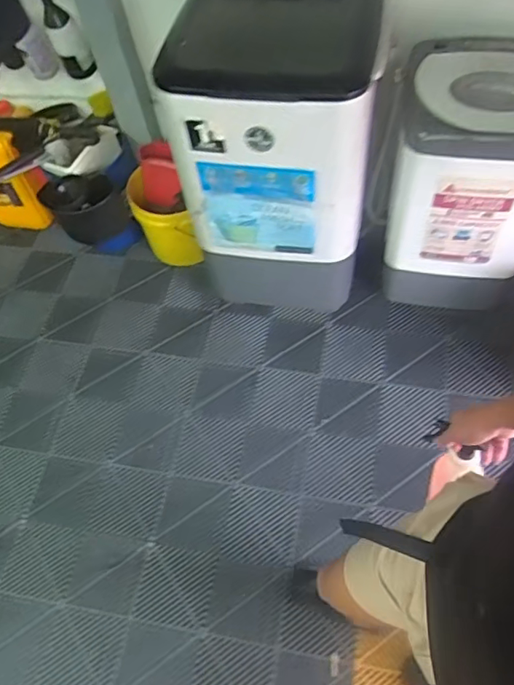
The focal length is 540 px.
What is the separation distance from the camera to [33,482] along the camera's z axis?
1.61m

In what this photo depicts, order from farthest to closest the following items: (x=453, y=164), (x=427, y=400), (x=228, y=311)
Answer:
1. (x=228, y=311)
2. (x=427, y=400)
3. (x=453, y=164)

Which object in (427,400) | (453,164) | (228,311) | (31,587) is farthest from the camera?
(228,311)

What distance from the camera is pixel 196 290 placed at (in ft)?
6.33

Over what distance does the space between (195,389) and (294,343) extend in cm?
35.9

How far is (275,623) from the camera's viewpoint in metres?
1.37

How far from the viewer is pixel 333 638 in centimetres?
134.5

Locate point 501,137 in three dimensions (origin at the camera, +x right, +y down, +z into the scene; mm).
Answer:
(565, -472, 1249)

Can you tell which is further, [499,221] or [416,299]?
[416,299]

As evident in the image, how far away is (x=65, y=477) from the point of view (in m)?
1.62

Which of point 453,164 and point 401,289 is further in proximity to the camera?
point 401,289

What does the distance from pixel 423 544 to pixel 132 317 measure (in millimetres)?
1460

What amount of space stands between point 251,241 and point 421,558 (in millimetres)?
1094

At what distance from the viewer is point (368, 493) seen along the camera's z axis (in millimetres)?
1523

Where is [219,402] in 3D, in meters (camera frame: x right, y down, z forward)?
(-0.119, 0.194, 1.724)

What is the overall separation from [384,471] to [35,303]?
4.399 feet

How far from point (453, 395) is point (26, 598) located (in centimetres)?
136.6

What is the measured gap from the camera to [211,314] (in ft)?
6.13

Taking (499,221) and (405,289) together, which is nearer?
(499,221)

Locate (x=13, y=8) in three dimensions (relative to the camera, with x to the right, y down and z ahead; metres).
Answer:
(-0.469, -0.644, 1.073)

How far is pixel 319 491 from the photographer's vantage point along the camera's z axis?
1.54 meters

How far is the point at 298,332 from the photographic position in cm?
179.7

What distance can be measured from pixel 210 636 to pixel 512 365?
1.19m
